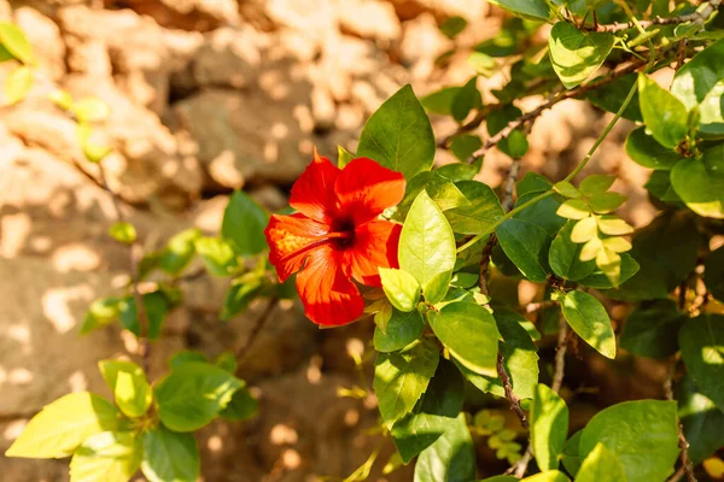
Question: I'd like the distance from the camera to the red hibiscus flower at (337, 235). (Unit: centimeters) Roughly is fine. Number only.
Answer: 47

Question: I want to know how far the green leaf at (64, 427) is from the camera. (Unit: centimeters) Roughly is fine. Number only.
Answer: 54

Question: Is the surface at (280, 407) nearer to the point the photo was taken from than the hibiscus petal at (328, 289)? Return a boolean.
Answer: false

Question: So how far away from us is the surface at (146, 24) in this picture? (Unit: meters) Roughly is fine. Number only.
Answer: 0.77

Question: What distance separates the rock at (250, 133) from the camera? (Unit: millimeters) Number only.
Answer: 784

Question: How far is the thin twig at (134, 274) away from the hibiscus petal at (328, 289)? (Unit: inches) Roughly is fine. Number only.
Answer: 10

